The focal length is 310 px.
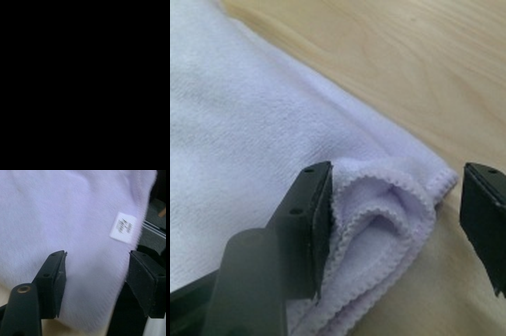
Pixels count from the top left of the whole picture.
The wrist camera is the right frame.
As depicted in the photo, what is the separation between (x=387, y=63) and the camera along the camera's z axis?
6.23 inches

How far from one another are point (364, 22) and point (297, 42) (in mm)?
39

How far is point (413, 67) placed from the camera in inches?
6.08

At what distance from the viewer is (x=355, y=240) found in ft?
0.307

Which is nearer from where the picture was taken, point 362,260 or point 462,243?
point 362,260

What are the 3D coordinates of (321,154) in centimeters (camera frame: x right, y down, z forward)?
(-0.5, -0.5, 11.0)

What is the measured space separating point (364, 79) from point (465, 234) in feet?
0.305

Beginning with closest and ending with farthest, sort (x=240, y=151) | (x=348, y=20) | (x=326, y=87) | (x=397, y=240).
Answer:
(x=397, y=240) → (x=240, y=151) → (x=326, y=87) → (x=348, y=20)

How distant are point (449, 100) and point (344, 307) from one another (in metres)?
0.104

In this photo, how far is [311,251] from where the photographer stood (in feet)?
0.234

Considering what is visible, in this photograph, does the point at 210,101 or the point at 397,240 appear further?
the point at 210,101

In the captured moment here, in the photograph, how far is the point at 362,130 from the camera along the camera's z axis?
11.4cm

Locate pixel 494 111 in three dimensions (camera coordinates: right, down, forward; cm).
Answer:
(7.3, -2.7, 13.5)

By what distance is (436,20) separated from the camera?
166 millimetres

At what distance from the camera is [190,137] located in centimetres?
10.9

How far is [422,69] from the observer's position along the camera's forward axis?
0.153 meters
